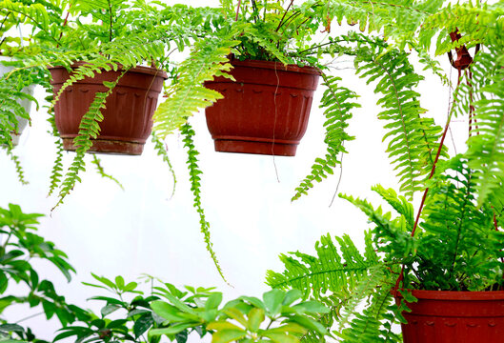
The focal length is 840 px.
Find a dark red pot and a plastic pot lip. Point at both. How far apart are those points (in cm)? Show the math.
Dark red pot: at (117, 111), depth: about 175.3 cm
Plastic pot lip: at (119, 68), depth: about 170.6 cm
Gap in the image plane: about 8.7 cm
Depth gap = 175.3 - 170.6 = 4.7 cm
Total distance = sqrt(gap in the image plane^2 + depth gap^2) = sqrt(8.7^2 + 4.7^2) = 9.9 cm
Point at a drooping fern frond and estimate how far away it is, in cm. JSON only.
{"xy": [197, 190], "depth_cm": 172.3}
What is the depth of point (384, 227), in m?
1.412
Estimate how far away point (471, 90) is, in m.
1.374
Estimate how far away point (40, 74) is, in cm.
179.9
